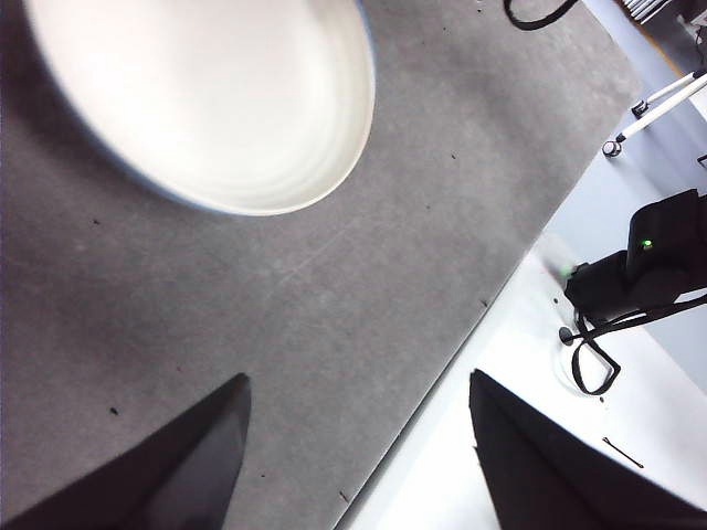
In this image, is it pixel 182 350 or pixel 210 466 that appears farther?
pixel 182 350

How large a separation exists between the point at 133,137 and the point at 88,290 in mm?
100

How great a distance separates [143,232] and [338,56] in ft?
0.64

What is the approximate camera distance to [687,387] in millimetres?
577

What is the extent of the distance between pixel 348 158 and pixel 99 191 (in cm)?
17.1

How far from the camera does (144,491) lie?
0.242 ft

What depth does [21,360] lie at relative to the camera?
0.28 m

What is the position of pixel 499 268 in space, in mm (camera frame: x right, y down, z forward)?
(137, 3, 500)

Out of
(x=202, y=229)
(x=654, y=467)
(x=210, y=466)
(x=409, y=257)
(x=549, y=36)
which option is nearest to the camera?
(x=210, y=466)

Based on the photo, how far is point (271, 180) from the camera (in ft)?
1.18

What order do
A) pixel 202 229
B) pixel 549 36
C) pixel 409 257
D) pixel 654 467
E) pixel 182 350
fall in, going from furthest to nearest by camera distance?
pixel 549 36 > pixel 654 467 > pixel 409 257 > pixel 202 229 > pixel 182 350

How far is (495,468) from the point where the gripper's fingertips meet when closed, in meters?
0.04

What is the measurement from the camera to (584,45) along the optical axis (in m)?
0.77

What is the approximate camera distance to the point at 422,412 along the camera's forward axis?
1.302 ft

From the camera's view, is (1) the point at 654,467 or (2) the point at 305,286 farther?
(1) the point at 654,467

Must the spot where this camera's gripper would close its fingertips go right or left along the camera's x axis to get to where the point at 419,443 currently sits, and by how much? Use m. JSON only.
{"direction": "right", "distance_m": 0.043}

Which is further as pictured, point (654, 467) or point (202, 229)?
point (654, 467)

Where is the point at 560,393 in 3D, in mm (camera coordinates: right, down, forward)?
(187, 121, 475)

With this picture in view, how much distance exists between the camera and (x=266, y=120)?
364 millimetres

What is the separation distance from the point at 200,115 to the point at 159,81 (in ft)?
0.10

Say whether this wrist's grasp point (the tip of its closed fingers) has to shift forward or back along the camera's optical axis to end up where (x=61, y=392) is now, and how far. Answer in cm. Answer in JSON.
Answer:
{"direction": "forward", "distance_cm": 16.1}

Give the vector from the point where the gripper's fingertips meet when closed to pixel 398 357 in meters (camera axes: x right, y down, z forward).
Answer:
(0.028, 0.044, 0.281)

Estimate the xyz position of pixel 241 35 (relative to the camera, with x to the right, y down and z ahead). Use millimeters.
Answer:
(-83, -159, 348)

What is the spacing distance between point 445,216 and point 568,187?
21.2 centimetres

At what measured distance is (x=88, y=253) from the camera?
318mm

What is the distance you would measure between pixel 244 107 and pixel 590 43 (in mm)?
656

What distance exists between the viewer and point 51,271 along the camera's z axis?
0.30 metres
